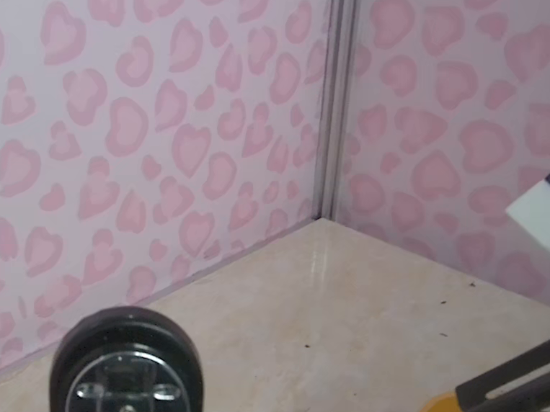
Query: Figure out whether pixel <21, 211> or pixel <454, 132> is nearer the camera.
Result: pixel <21, 211>
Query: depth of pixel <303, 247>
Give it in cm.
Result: 86.9 centimetres
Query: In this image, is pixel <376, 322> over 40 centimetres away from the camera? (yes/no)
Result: yes
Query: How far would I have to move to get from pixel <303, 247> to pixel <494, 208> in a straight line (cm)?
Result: 26.6 centimetres
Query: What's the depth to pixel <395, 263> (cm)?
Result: 83.6 centimetres
